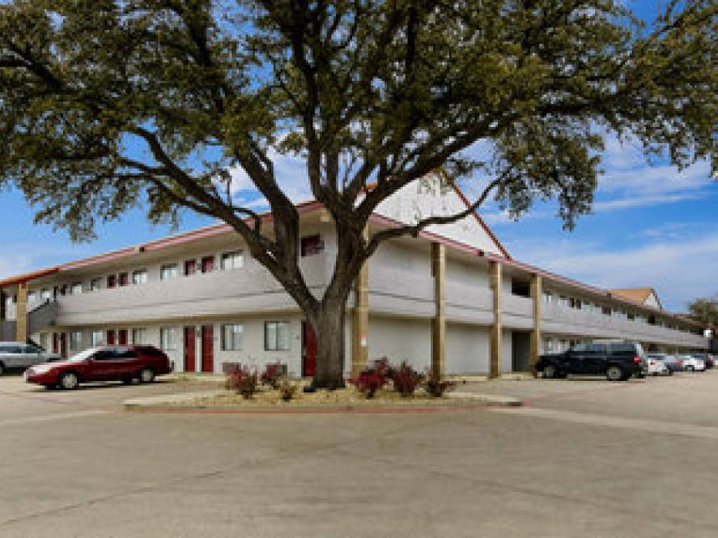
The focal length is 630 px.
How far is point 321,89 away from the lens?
1550cm

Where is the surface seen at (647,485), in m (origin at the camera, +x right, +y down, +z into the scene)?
(3.43, 2.57, 7.55)

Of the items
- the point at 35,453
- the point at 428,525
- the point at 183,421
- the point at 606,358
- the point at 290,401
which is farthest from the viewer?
the point at 606,358

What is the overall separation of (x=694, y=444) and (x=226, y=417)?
30.2 feet

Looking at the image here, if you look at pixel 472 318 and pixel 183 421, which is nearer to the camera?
pixel 183 421

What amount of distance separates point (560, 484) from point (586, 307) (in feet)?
157

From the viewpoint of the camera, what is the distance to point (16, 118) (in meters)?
16.6

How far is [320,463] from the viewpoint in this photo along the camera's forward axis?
8.65 metres

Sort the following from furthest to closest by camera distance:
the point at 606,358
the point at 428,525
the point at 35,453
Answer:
the point at 606,358 > the point at 35,453 > the point at 428,525

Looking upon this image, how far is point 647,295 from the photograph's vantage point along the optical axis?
7174cm

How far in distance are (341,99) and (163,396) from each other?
996 centimetres

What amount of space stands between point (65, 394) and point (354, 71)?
1411 cm

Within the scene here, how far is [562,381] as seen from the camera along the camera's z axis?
29.6 m

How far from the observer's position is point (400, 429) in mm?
12017

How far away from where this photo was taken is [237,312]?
2646cm

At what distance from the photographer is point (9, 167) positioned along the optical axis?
17.4 meters

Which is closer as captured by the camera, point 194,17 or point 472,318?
point 194,17

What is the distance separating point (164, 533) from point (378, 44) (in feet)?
41.5

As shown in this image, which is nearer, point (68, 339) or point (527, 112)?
point (527, 112)

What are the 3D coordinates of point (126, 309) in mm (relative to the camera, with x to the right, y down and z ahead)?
(-12285, 2141, 33336)

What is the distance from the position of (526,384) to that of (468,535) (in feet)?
71.8

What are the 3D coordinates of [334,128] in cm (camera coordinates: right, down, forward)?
(-58, -337, 1514)

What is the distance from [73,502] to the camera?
6596 millimetres
